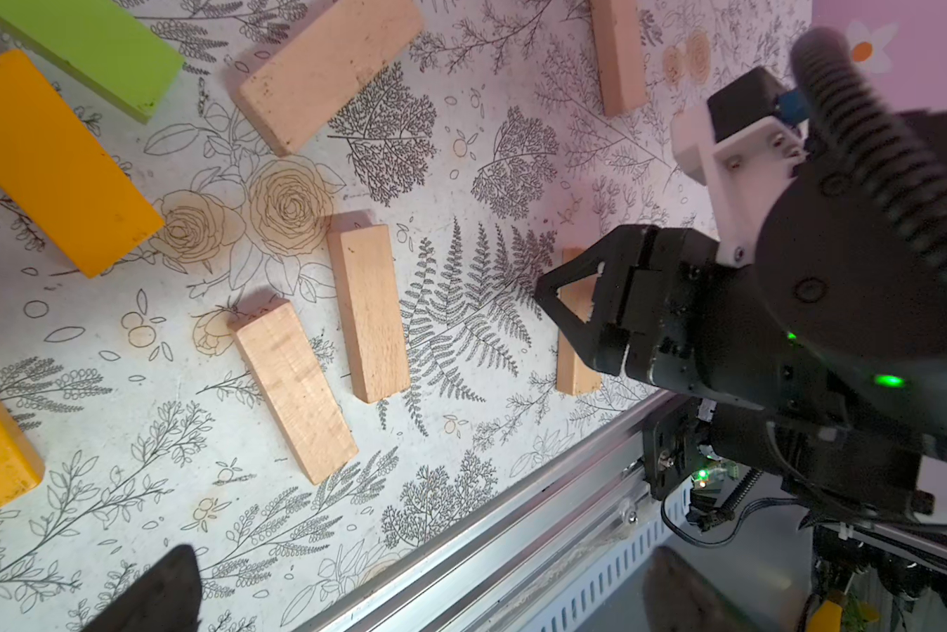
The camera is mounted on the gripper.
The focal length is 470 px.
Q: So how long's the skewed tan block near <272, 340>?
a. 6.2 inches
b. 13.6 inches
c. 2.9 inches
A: c
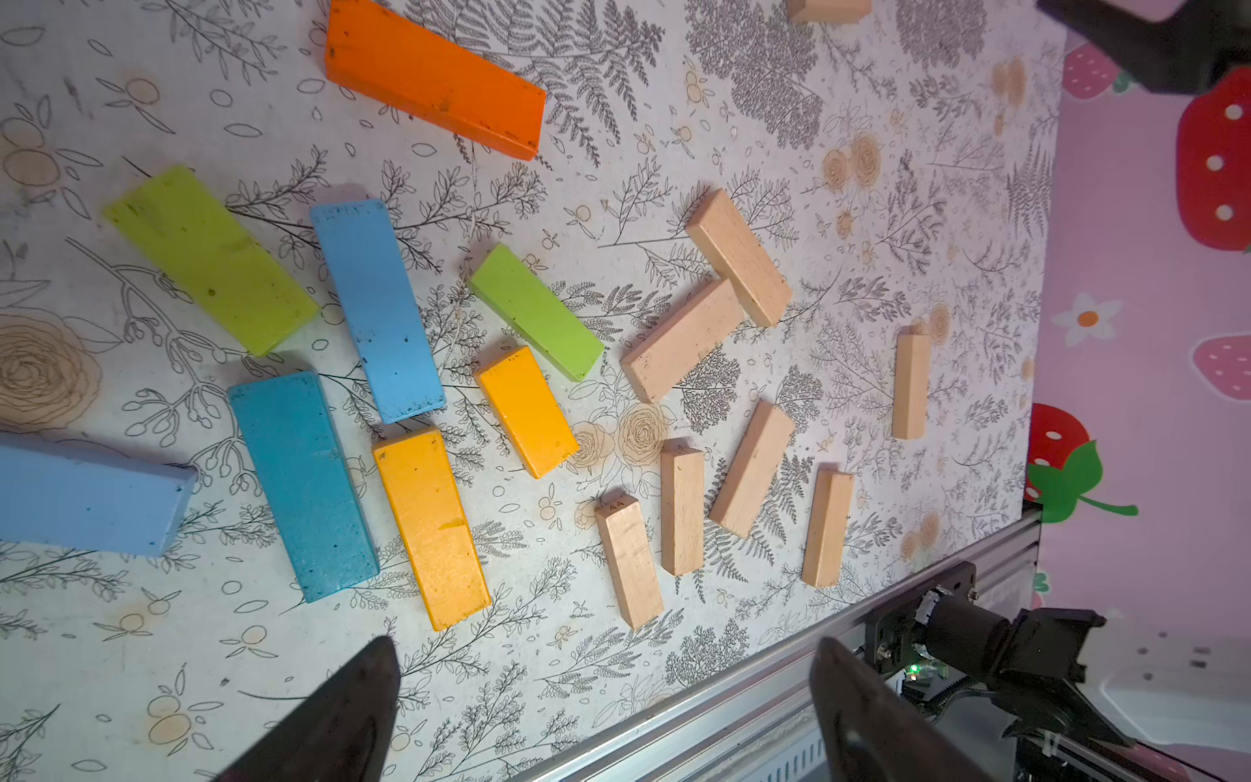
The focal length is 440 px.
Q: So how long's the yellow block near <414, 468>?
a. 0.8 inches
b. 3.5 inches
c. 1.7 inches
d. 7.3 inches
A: b
